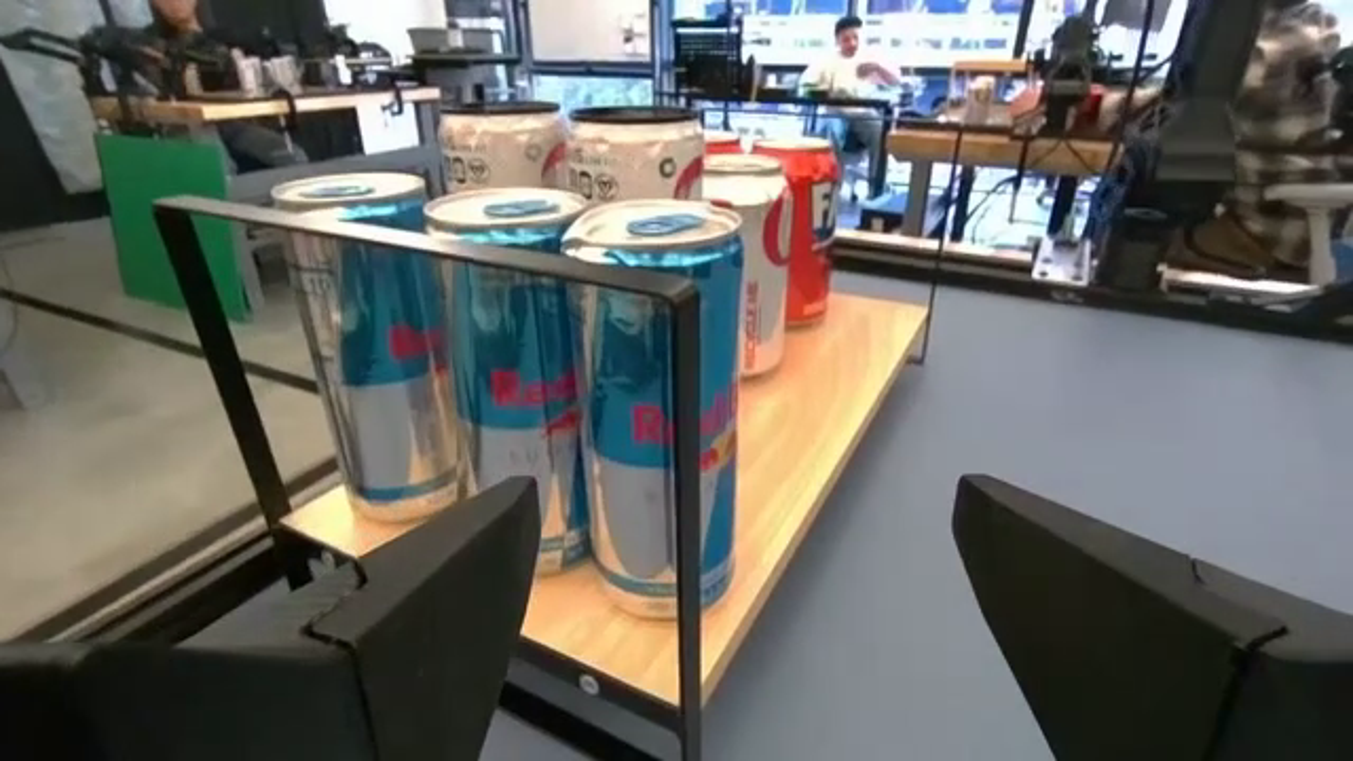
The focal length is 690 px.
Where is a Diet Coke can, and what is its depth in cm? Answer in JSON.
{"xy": [504, 138], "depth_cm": 28.9}
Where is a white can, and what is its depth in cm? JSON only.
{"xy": [637, 146], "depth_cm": 26.0}
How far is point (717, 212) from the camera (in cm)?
21.9
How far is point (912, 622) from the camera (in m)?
0.304
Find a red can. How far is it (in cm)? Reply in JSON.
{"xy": [806, 155], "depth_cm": 43.3}
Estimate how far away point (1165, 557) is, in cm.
7.5
